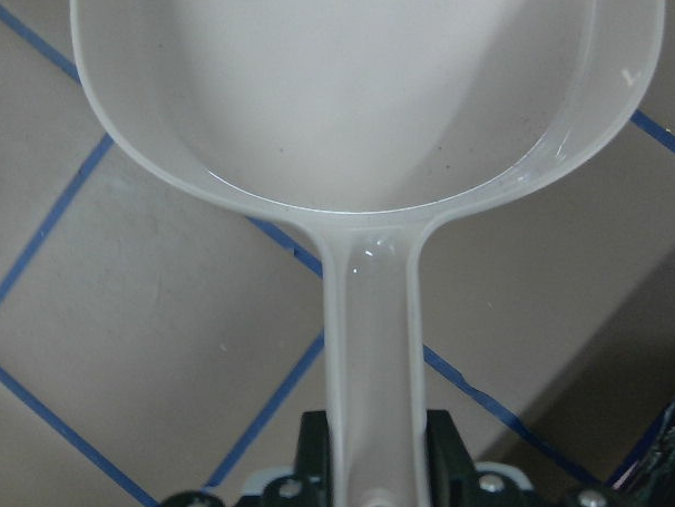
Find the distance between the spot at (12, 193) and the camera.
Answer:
44.0 centimetres
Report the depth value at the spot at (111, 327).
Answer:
43.1 centimetres
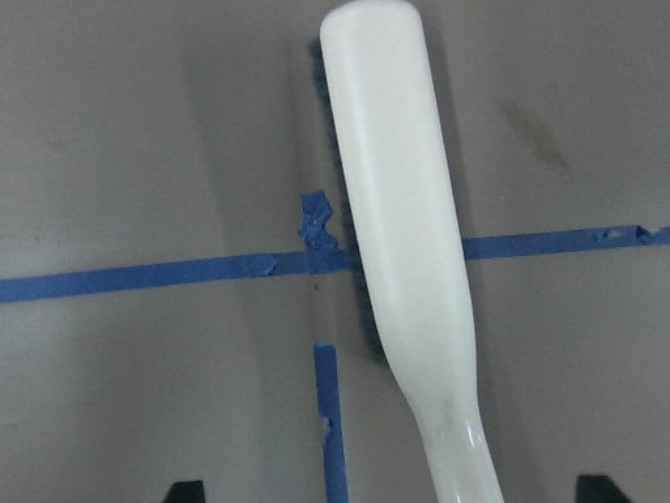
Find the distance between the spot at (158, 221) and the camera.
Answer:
26.5 centimetres
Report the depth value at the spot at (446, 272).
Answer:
23.9 centimetres
